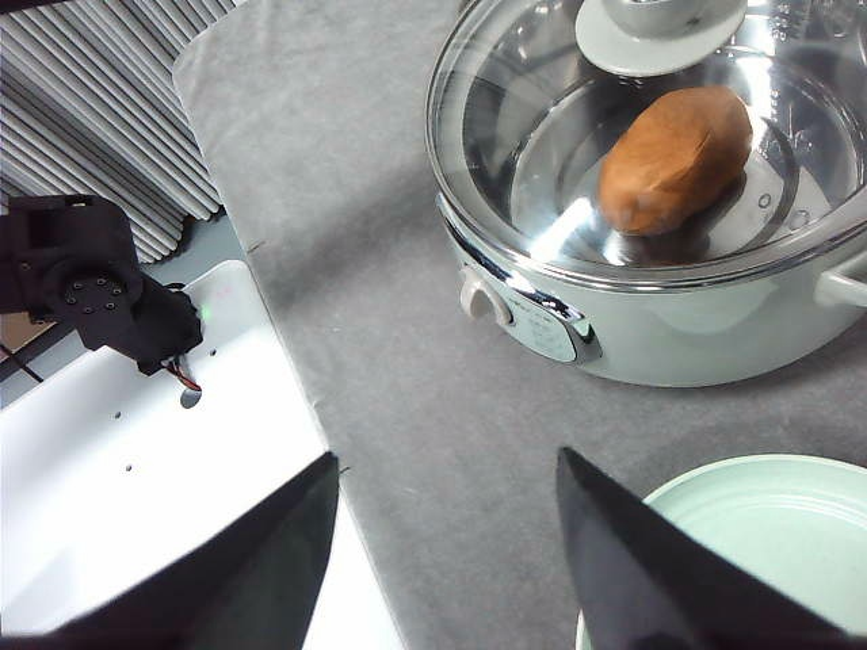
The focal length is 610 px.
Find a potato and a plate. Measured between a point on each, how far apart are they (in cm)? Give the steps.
Potato: at (682, 152), depth ≈ 30.5 cm
Plate: at (783, 515), depth ≈ 30.9 cm
Gap across the image ≈ 18.9 cm
Depth gap = 30.9 − 30.5 = 0.4 cm
Straight-line distance = √(gap across the image² + depth gap²) = √(18.9² + 0.4²) = 18.9 cm
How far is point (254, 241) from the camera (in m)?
0.527
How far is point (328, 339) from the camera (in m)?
0.458
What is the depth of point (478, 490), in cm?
37.3
